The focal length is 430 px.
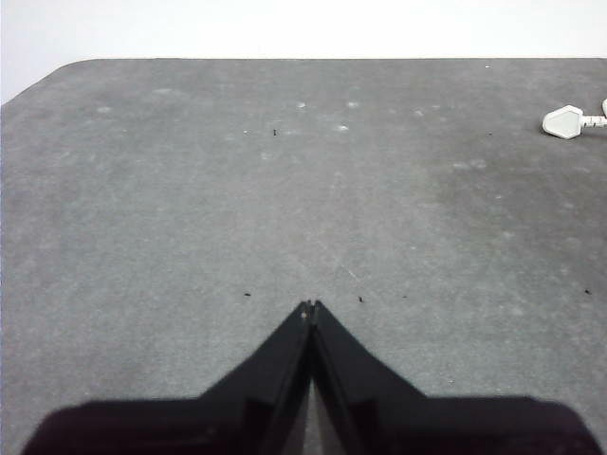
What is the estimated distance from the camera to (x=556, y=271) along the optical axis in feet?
0.96

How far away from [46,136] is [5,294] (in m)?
0.24

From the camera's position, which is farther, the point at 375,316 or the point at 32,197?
the point at 32,197

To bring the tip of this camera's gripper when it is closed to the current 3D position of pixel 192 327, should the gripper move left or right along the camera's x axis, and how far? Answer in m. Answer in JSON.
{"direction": "left", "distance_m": 0.069}

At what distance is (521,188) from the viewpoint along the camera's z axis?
37.6 cm

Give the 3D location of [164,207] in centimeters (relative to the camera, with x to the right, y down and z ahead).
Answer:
(-11.8, -1.7, 34.7)

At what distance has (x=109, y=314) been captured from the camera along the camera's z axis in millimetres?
259

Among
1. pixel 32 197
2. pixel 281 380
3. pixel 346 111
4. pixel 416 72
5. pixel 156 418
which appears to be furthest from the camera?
pixel 416 72

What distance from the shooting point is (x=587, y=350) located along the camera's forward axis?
0.24 metres

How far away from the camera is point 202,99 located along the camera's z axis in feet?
1.76

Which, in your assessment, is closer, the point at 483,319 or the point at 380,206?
the point at 483,319

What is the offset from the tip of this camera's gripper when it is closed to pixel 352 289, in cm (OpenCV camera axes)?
(2.7, 1.3, 14.4)

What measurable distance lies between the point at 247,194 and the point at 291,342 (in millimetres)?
273

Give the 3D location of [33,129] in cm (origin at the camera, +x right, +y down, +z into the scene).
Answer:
(-29.8, -10.6, 46.5)

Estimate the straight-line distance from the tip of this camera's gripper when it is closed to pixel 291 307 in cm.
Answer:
13.3

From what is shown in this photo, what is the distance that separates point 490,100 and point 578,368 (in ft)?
1.30

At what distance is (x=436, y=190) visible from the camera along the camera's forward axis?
0.37 m

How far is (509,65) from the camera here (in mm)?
654

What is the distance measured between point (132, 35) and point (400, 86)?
0.41m

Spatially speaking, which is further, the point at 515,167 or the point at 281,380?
the point at 515,167

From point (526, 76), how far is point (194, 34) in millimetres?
489

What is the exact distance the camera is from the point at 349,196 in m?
0.36

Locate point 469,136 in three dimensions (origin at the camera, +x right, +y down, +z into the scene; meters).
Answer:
(0.169, -0.097, 0.458)

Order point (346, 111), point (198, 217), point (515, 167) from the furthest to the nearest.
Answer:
point (346, 111), point (515, 167), point (198, 217)

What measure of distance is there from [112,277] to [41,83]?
0.45 meters

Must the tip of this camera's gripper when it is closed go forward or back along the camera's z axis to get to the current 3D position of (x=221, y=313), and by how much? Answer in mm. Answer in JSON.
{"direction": "forward", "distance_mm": 127}

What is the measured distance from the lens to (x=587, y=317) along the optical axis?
0.26 m
